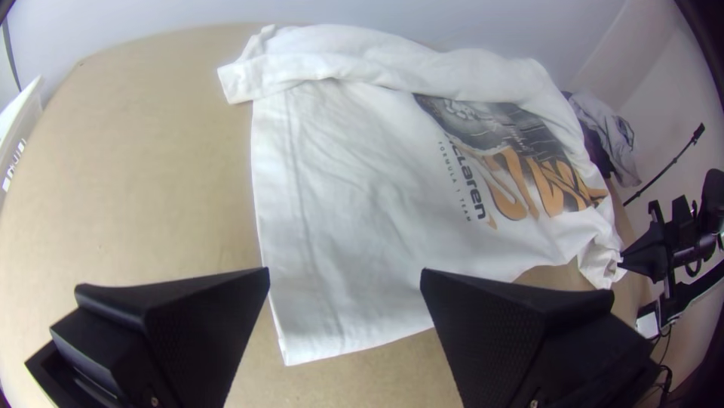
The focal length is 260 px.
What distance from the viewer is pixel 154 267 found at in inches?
4.93

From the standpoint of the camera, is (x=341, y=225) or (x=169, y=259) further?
(x=341, y=225)

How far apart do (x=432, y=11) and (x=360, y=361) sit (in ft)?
2.10

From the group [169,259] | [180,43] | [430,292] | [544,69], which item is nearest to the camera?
[430,292]

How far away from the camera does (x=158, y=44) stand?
0.769ft

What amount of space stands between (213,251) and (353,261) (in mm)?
87

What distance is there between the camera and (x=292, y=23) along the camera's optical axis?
1.041 ft

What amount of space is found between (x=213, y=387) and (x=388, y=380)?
107 millimetres

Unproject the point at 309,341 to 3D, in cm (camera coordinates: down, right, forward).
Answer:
(7.3, -1.9, 13.1)

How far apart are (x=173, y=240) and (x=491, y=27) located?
2.554ft

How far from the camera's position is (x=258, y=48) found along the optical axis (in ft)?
0.73

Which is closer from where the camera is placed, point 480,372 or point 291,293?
point 480,372

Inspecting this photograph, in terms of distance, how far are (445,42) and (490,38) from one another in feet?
0.50

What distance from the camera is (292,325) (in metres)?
0.13

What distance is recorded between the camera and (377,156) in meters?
0.21

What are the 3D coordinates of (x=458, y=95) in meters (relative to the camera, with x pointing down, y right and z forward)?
(-0.149, 0.151, 0.296)

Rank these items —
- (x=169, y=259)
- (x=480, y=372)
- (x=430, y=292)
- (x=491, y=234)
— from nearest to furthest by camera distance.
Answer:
(x=480, y=372), (x=430, y=292), (x=169, y=259), (x=491, y=234)

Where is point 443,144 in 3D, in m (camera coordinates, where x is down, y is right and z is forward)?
(-0.064, 0.099, 0.241)

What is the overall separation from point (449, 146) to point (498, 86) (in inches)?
7.74

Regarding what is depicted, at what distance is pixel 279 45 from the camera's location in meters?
0.23

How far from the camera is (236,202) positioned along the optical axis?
0.16 metres

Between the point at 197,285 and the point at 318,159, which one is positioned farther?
the point at 318,159

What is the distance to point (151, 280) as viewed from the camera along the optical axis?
121 mm
